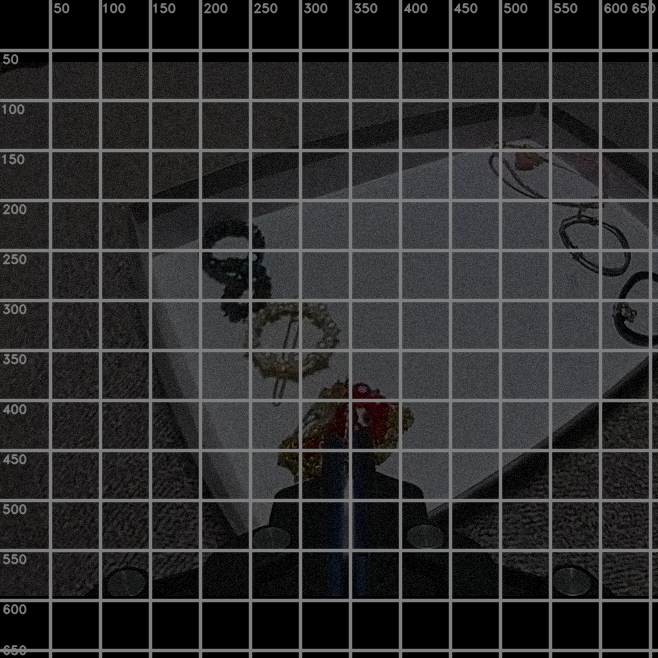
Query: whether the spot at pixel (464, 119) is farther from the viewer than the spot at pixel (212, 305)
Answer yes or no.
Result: yes
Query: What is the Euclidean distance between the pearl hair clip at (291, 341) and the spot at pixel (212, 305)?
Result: 44 mm
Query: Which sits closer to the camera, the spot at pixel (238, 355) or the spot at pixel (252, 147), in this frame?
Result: the spot at pixel (238, 355)
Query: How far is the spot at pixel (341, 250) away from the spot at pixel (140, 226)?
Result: 104 mm
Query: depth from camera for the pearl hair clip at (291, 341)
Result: 200 mm
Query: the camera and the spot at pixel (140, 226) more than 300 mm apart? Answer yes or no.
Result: no
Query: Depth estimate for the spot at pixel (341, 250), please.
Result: 236 mm
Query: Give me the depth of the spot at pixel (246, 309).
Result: 209 mm
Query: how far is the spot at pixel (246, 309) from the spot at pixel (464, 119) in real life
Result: 193 mm
